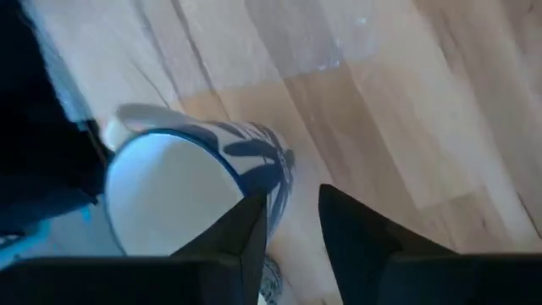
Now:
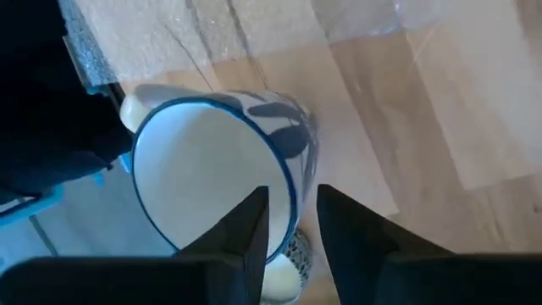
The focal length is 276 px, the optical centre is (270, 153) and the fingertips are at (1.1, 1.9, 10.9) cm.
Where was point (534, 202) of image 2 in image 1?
[481, 216]
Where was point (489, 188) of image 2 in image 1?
[439, 206]
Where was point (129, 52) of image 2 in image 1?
[103, 90]
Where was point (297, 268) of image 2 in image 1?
[263, 295]
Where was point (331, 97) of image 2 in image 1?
[288, 127]
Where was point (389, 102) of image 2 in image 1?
[341, 130]
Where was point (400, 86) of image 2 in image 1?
[349, 115]
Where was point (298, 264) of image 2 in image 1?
[264, 291]
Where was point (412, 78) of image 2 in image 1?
[357, 106]
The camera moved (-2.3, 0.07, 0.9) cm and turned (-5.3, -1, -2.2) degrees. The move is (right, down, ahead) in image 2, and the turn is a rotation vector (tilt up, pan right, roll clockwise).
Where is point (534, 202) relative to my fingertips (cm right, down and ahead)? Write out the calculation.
In image 1: (481, 216)
Lens distortion: small
With the camera's turn undone = (481, 216) rotated by (5.3, 1, 2.2) degrees = (483, 198)
Parallax in x = 483 − 534 = -51 px
Pixels from centre = 483 − 270 = 213 px
Depth = (focal length × move right − pixels from centre × move ahead) / parallax = (276 × (-2.3) − 213 × 0.9) / (-51) = (-634.8 − 191.7) / (-51) = -826.5 / (-51) = 16.2 cm
Right of the camera ≈ 15.7 cm
Down from the camera ≈ 2.9 cm
From the fingertips = (right, down, depth) − fingertips = (15.7, 2.9, 16.2) − (1.1, 1.9, 10.9) = (14.6, 1.0, 5.3) cm
If I closed now, would that point be between the fingertips? no
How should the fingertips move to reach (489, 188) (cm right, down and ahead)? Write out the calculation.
In image 1: (439, 206)
Lens distortion: small
With the camera's turn undone = (439, 206) rotated by (5.3, 1, 2.2) degrees = (442, 187)
Parallax in x = 442 − 489 = -47 px
Pixels from centre = 442 − 270 = 172 px
Depth = (focal length × move right − pixels from centre × move ahead) / parallax = (276 × (-2.3) − 172 × 0.9) / (-47) = (-634.8 − 154.8) / (-47) = -789.6 / (-47) = 16.8 cm
Right of the camera ≈ 13.5 cm
Down from the camera ≈ 2.2 cm
From the fingertips = (right, down, depth) − fingertips = (13.5, 2.2, 16.8) − (1.1, 1.9, 10.9) = (12.4, 0.3, 5.9) cm
If I closed now, would that point be between the fingertips? no
